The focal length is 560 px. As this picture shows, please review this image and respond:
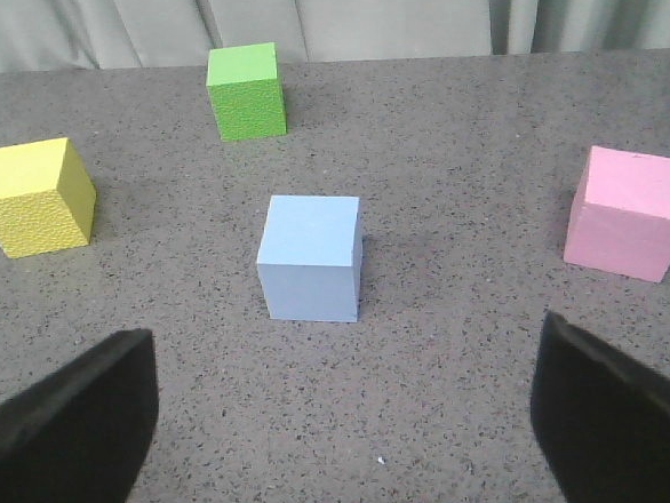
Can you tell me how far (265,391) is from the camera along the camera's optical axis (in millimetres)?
351

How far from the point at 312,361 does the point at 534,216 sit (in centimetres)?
20.5

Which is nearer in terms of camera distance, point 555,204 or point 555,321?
point 555,321

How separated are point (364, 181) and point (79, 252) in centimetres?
23.4

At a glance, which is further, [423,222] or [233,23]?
[233,23]

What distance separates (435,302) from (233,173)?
0.218 metres

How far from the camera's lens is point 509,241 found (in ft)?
1.361

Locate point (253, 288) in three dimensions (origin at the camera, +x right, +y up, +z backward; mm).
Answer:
(-59, -27, -405)

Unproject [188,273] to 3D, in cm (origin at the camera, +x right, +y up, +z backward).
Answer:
(-10.9, -1.6, -41.9)

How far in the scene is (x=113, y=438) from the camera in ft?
0.275

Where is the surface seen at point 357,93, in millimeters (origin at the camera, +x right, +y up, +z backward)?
(23, 160, -561)

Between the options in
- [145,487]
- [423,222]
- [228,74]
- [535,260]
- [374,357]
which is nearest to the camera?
[145,487]

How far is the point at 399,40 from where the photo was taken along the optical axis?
588 mm

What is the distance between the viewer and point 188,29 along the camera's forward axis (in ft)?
1.938

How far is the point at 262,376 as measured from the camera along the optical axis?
0.357 meters

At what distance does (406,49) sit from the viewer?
595mm

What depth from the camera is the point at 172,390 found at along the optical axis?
0.356 m

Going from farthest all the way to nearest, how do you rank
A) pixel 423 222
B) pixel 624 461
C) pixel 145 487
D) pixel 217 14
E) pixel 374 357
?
pixel 217 14 → pixel 423 222 → pixel 374 357 → pixel 145 487 → pixel 624 461

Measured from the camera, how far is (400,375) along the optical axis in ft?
1.148

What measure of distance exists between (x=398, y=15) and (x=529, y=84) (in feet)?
0.492

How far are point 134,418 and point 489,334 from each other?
305mm

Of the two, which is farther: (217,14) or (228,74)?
(217,14)

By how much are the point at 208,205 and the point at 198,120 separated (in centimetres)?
12.6
